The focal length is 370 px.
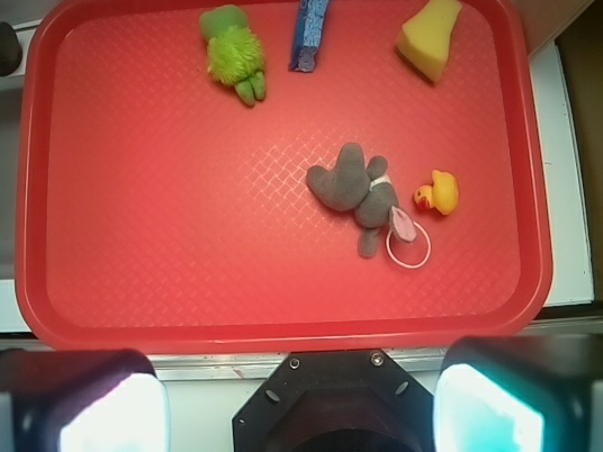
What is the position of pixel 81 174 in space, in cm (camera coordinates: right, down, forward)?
(-18.3, -4.3, 29.8)

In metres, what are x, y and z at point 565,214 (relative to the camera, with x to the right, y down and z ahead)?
(0.221, -0.010, 0.307)

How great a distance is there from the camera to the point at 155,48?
31.5 centimetres

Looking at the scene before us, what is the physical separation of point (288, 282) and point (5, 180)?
0.896 ft

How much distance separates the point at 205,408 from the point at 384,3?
1.234 feet

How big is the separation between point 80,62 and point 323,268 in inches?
10.90

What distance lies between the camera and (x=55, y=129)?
30.3 centimetres

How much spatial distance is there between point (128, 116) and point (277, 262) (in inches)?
6.92

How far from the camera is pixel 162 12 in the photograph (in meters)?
0.321

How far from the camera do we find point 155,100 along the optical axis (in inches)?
12.12

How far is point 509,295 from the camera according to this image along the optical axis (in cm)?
29.3

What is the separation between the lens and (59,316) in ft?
0.926

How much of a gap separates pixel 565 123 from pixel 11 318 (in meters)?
0.513

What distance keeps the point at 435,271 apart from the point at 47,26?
39.1 cm

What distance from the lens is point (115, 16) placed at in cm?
32.0

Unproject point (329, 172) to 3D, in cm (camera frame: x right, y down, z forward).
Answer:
(2.1, -4.0, 27.9)

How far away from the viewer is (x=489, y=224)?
0.982 ft

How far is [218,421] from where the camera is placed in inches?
11.32
